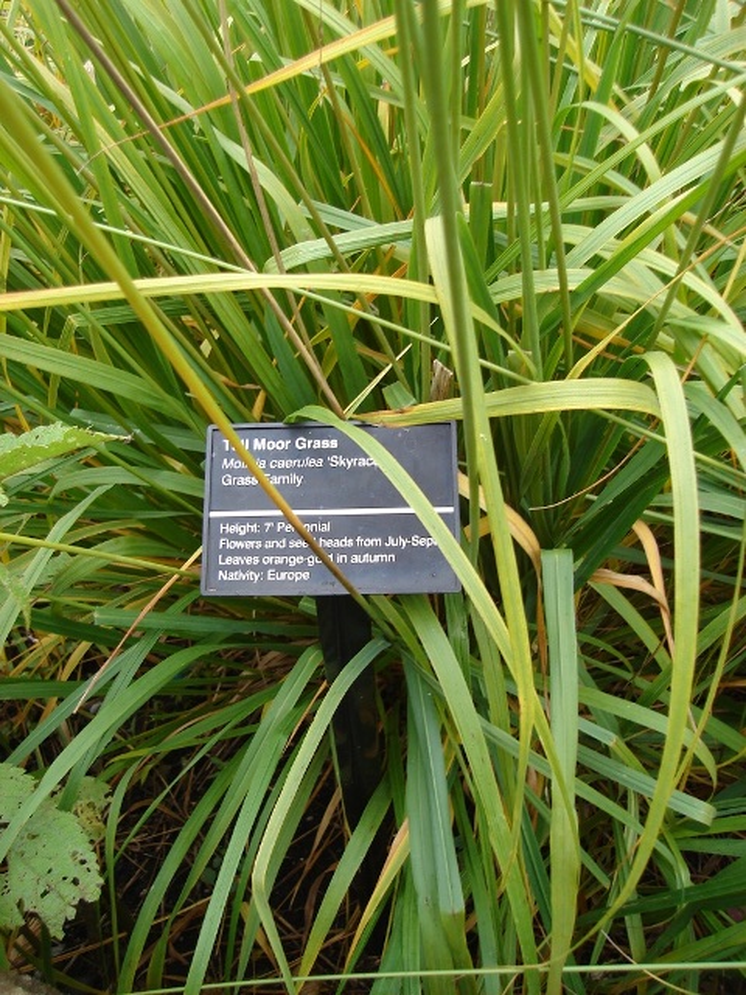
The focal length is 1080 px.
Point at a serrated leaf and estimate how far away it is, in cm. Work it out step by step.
Location: (53, 868)
Endpoints: (50, 802), (53, 936)
Apparent size = sqrt((53 - 50)^2 + (936 - 802)^2) = 134 px
Actual size: about 6.6 cm
Distance from the camera = focal length * actual size / apparent size = 1080 * 6.6 / 134 = 53.2 cm
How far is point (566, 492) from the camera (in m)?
0.61
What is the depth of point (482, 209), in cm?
55.7
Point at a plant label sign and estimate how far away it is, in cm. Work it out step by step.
Location: (327, 513)
Endpoints: (205, 520), (457, 504)
Apparent size = sqrt((457 - 205)^2 + (520 - 504)^2) = 253 px
Actual size: about 12.1 cm
Distance from the camera = focal length * actual size / apparent size = 1080 * 12.1 / 253 = 51.7 cm
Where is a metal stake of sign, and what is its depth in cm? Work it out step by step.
Location: (356, 703)
Endpoints: (341, 594), (356, 824)
Apparent size = sqrt((356 - 341)^2 + (824 - 594)^2) = 230 px
Actual size: about 12.6 cm
Distance from the camera = focal length * actual size / apparent size = 1080 * 12.6 / 230 = 59.2 cm
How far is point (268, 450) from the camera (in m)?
0.53
